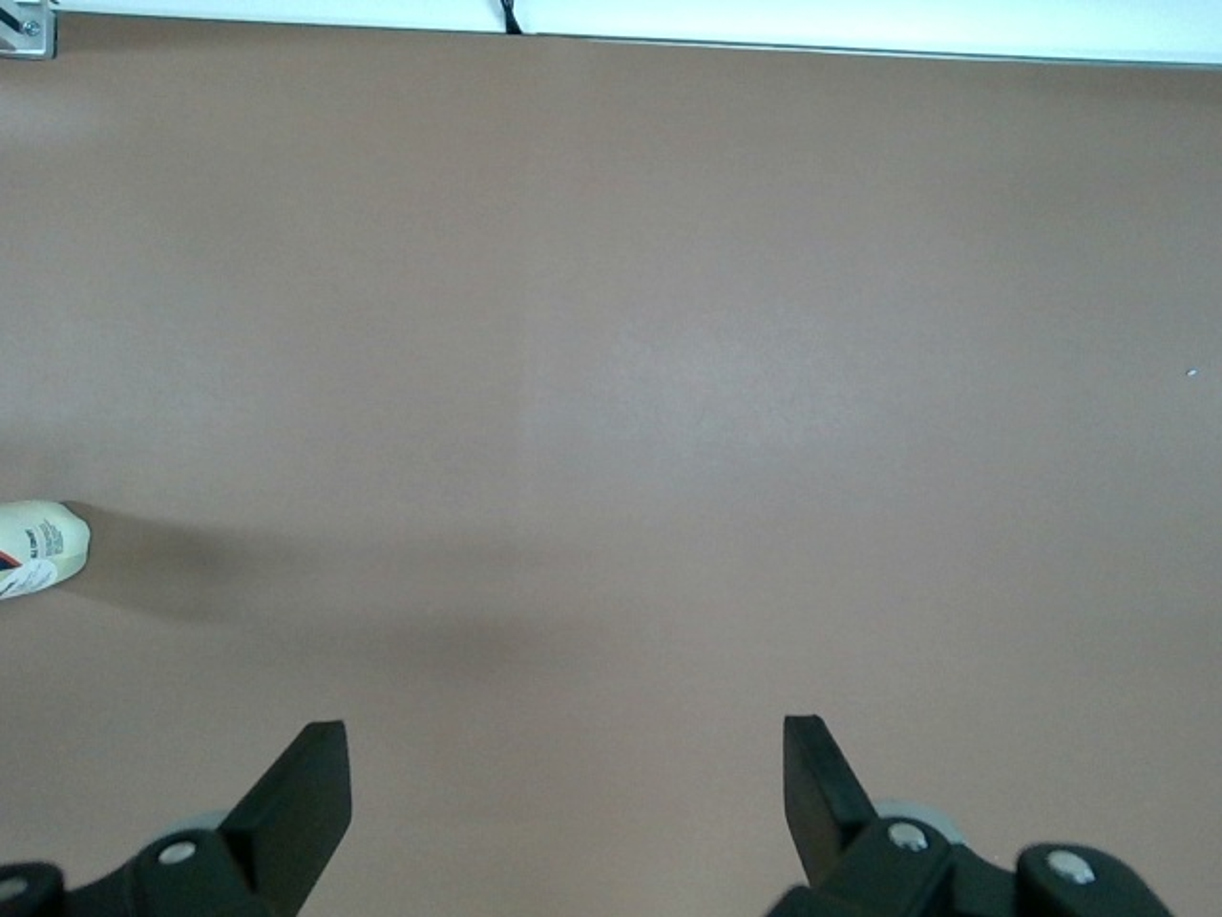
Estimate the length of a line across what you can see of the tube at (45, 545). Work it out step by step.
Physical span ≈ 6.9 cm
Opposite edges: (45, 501), (45, 587)
Span in pixels = 587 - 501 = 86 px
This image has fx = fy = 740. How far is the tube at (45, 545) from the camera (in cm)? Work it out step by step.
Depth = focal length · physical span / span in pixels = 740 · 6.9 / 86 = 59.4 cm
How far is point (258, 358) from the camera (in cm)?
62.4
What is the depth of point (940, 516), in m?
0.64
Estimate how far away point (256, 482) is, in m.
0.62
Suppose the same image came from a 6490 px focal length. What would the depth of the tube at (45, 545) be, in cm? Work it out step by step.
Depth = focal length · physical span / span in pixels = 6490 · 6.9 / 86 = 520.7 cm
